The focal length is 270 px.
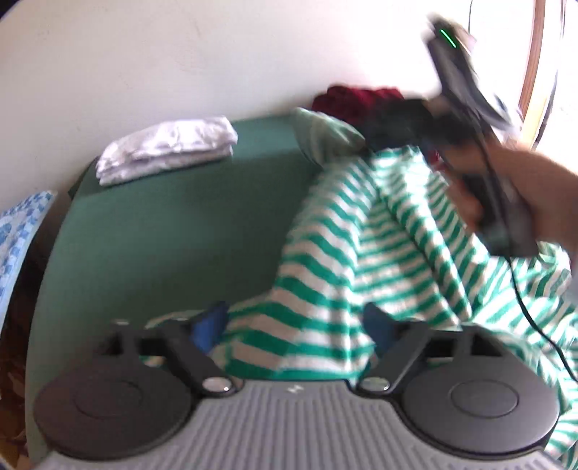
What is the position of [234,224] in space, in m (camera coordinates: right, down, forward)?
(-0.072, -0.021, 0.298)

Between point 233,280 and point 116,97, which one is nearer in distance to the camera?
point 233,280

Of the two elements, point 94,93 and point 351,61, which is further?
point 351,61

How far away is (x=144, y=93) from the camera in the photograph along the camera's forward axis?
1.417 feet

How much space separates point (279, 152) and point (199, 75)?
26.6cm

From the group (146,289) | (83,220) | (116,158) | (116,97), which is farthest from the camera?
(116,97)

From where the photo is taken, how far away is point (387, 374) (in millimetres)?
64

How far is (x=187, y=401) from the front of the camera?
0.052 meters

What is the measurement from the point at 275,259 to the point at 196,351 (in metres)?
0.190

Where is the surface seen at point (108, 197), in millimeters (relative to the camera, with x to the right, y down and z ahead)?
(-293, -70, 338)

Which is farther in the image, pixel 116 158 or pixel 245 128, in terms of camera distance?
pixel 245 128

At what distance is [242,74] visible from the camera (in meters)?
0.495

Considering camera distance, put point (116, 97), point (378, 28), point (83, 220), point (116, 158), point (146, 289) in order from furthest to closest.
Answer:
point (378, 28), point (116, 97), point (116, 158), point (83, 220), point (146, 289)

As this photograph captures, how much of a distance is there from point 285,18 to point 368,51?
0.237m

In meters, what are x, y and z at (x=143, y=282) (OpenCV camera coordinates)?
(-0.153, 0.039, 0.234)

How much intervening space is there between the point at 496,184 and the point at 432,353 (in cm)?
12.6

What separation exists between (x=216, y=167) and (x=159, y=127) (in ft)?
0.541

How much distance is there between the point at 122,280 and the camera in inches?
9.19

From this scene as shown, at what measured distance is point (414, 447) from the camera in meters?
0.041

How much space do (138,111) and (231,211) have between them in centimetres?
38.2

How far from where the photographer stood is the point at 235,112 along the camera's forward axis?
1.805 feet

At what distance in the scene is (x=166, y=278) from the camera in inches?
9.39

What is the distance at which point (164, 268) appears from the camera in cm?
24.8
